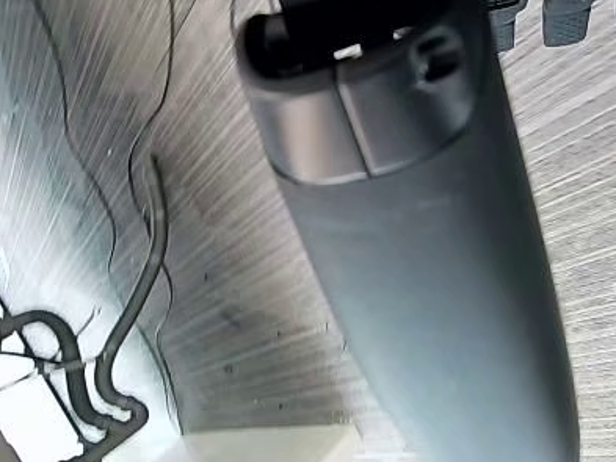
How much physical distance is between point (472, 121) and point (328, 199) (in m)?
0.017

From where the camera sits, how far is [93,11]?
721 mm

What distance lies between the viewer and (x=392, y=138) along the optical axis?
0.149 ft

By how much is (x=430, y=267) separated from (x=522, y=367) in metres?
0.019

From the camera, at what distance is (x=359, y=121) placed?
0.045m

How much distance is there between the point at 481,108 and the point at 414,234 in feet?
0.048

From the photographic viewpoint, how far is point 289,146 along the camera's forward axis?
0.166 ft

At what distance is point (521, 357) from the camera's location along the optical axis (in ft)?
0.184

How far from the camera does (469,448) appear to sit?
6.6 cm

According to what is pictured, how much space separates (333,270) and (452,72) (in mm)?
27

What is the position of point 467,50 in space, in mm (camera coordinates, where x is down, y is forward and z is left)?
(-18, 44, -16)

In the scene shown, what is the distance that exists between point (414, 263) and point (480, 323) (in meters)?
0.011

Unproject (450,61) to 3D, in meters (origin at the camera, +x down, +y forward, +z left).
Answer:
(-0.016, 0.044, -0.014)

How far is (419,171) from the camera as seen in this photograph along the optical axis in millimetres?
47

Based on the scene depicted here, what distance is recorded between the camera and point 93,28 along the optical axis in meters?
0.741

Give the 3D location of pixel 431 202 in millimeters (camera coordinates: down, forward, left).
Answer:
(-3, 48, -13)

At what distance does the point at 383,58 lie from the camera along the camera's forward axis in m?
0.042
